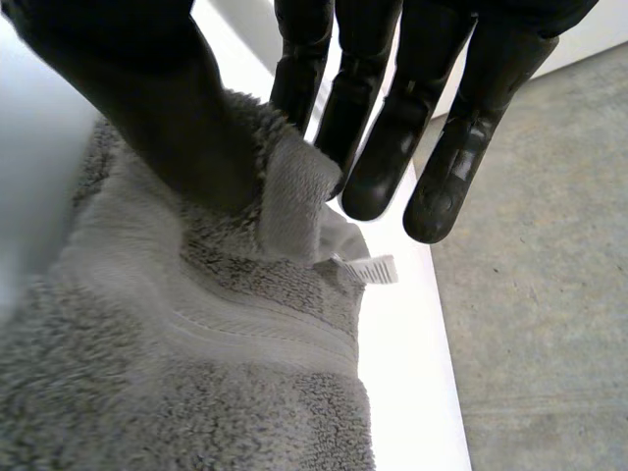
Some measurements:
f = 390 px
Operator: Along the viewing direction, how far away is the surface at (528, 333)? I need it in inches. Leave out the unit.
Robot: 22.0
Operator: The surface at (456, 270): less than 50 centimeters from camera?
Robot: No.
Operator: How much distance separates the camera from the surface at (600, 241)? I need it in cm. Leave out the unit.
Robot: 53.6
